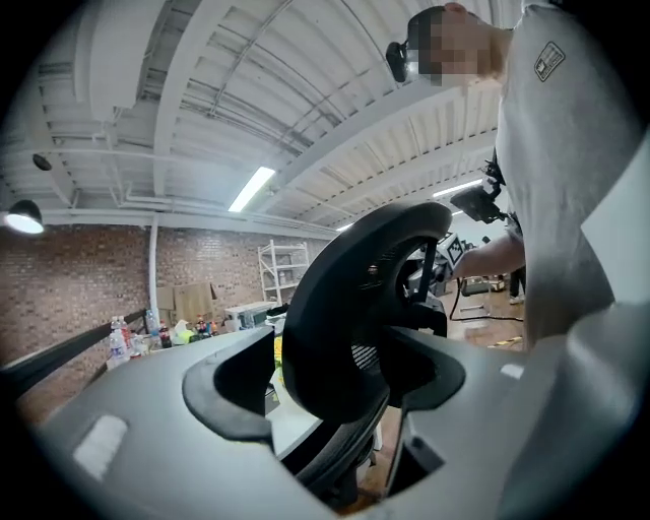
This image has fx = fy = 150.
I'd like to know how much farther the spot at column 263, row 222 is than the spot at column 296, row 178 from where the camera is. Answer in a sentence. The offset in depth of the spot at column 263, row 222 relative to the spot at column 296, row 178 is 1.39 m.
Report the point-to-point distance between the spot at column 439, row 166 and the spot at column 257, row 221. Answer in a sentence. In the real scene, the spot at column 439, row 166 and the spot at column 257, row 221 are separated by 4.16 m, point to point.
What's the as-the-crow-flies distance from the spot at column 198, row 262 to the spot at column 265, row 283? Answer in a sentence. The distance separating the spot at column 198, row 262 and the spot at column 265, row 283 is roughly 1.50 m.
